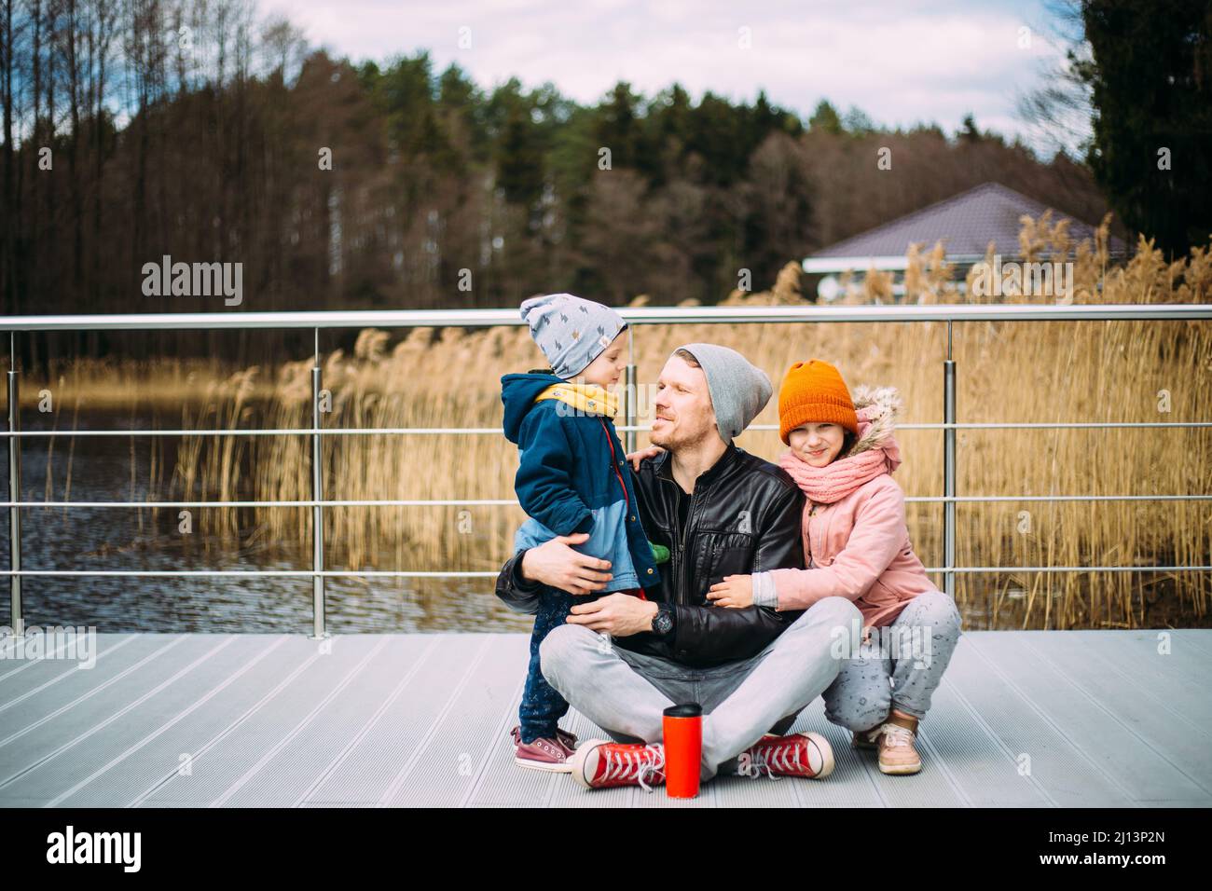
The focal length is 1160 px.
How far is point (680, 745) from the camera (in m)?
2.080
